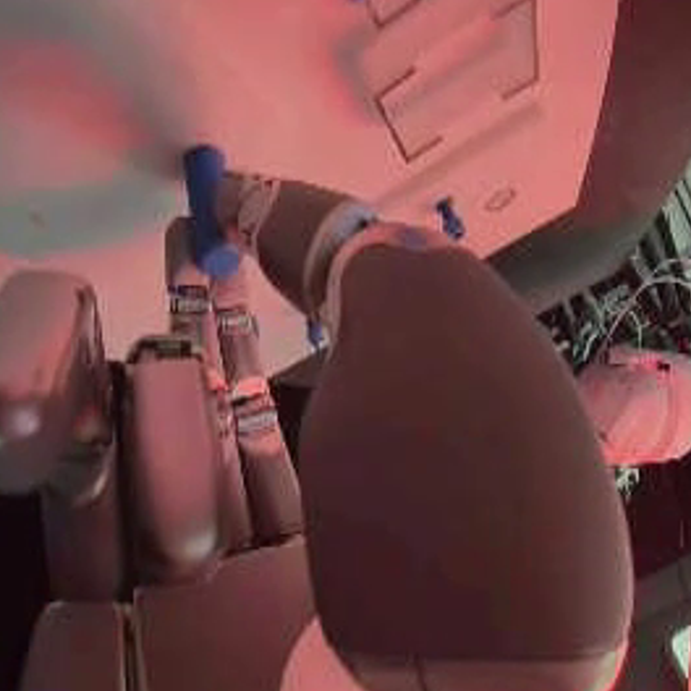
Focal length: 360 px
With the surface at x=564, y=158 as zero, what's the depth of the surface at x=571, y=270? About 25.9 centimetres
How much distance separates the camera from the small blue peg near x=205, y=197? About 11.2 centimetres
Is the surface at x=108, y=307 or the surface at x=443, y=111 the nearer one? The surface at x=443, y=111
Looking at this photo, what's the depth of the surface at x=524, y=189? About 22.8 centimetres
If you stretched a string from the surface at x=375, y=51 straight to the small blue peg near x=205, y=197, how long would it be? About 7.6 centimetres
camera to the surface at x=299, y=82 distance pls About 11.8 centimetres
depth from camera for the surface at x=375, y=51 About 11.3 centimetres
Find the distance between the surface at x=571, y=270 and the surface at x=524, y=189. About 32.2 centimetres
